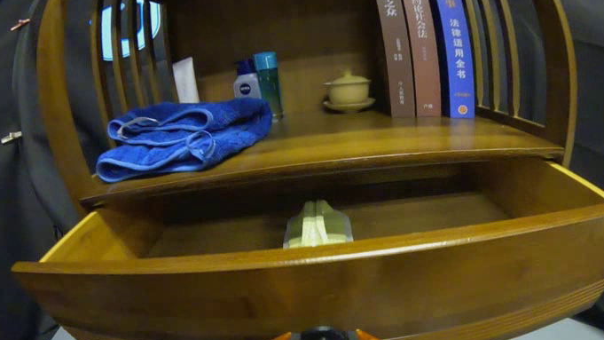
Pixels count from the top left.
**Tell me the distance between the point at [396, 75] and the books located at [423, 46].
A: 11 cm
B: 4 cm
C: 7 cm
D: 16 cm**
C

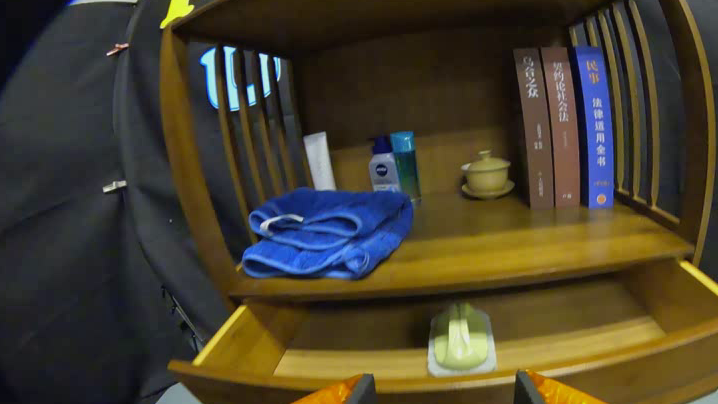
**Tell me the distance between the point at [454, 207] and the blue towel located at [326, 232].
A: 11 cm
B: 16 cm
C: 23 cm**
C

